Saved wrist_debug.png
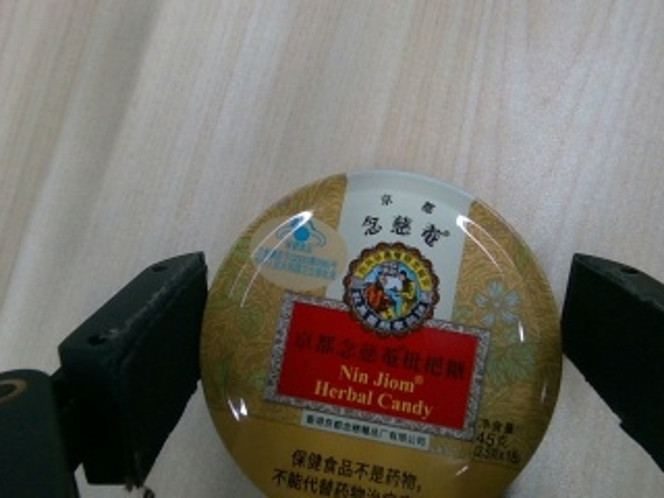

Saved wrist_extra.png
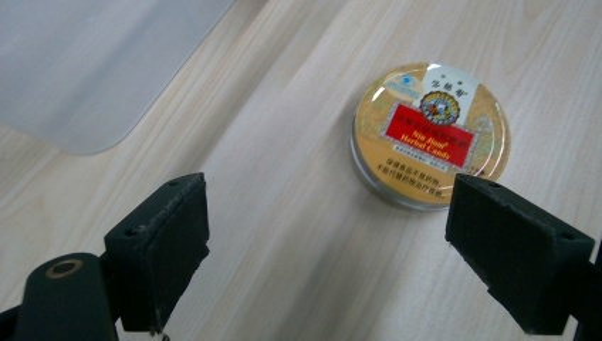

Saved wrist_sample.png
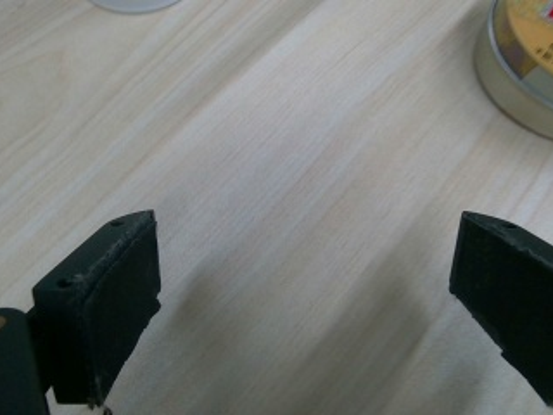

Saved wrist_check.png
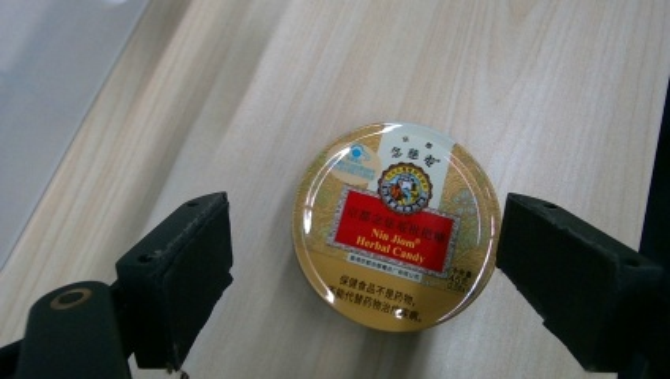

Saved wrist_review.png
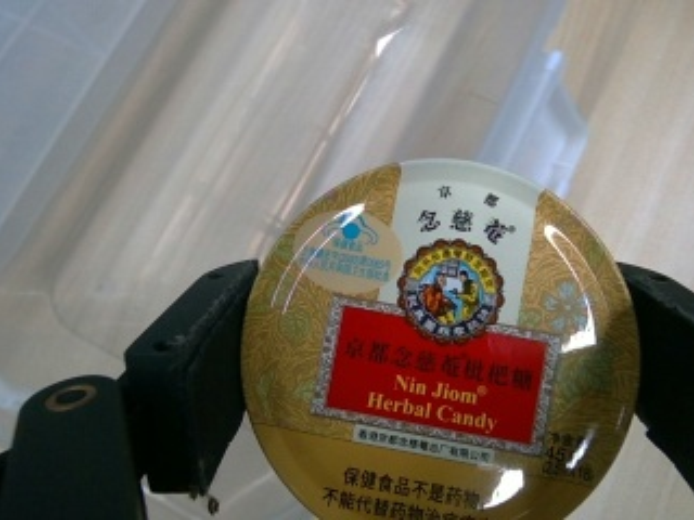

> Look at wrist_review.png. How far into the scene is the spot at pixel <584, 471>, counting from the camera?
About 73 millimetres
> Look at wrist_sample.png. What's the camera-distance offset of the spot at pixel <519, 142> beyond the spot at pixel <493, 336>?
About 53 millimetres
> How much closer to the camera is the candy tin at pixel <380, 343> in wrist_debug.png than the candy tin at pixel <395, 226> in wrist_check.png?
27 millimetres
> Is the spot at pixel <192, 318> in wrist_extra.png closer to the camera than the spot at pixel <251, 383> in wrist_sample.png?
No
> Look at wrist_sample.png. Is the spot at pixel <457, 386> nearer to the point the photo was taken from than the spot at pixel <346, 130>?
Yes
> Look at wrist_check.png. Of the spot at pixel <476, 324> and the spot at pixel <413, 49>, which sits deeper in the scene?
The spot at pixel <413, 49>
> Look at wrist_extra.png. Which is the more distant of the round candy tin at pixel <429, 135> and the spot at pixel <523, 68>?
The spot at pixel <523, 68>
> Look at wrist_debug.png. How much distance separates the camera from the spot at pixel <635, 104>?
About 114 millimetres
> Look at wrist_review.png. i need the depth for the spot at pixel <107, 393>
About 67 millimetres
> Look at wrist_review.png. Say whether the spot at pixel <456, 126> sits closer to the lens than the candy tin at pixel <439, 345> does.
No
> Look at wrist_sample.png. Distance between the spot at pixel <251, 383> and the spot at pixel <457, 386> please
About 59 millimetres
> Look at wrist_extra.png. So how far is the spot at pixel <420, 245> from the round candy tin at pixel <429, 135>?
About 53 millimetres
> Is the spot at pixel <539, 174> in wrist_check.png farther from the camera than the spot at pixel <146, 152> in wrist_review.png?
No
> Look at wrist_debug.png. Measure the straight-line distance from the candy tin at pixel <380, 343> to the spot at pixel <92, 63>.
About 105 millimetres
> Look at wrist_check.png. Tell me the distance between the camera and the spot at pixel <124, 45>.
About 156 millimetres
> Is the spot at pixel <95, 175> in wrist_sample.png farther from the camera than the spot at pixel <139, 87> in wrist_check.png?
No
